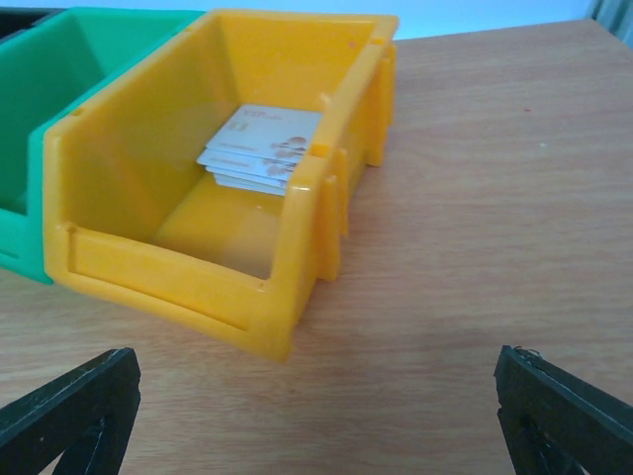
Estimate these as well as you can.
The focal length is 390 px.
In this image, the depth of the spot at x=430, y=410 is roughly 5.8 inches.
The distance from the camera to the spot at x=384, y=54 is 7.3 inches.
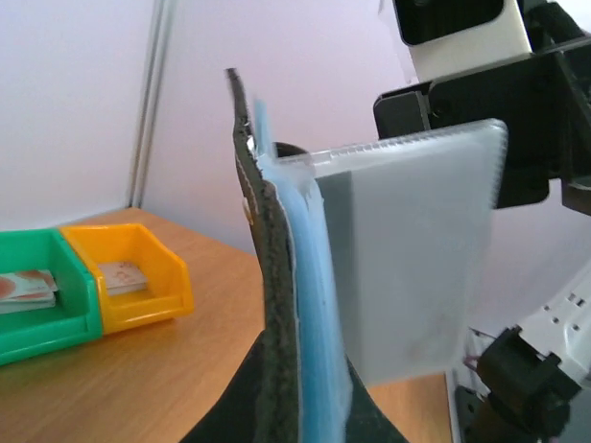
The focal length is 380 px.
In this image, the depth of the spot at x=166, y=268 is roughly 21.1 inches.
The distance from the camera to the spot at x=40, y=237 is 19.3 inches.
